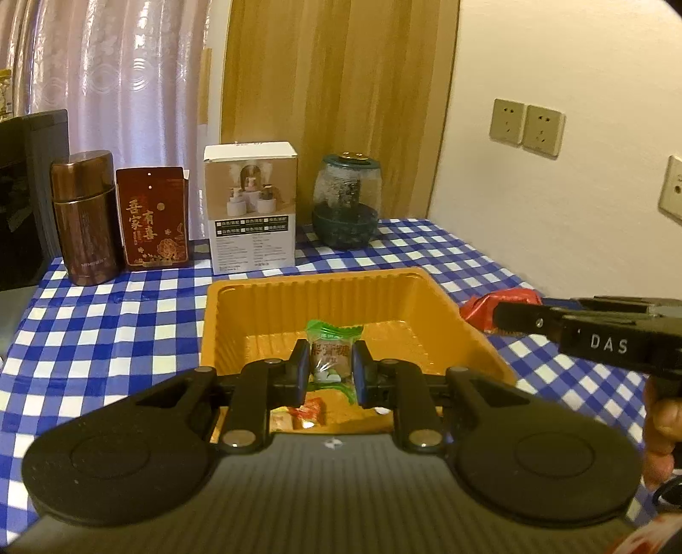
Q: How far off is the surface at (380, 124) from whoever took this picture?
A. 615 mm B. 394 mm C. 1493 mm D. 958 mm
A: A
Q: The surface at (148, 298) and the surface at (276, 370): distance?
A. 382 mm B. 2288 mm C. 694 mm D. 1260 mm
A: A
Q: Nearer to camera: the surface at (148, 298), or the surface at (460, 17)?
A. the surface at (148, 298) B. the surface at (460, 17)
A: A
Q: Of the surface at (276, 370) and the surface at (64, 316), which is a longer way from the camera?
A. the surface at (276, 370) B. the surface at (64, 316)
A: B
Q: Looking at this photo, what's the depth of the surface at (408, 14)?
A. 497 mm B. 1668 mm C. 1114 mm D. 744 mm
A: A
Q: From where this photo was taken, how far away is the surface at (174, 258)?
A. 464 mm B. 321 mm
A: A
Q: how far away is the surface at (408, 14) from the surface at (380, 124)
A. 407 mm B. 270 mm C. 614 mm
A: B
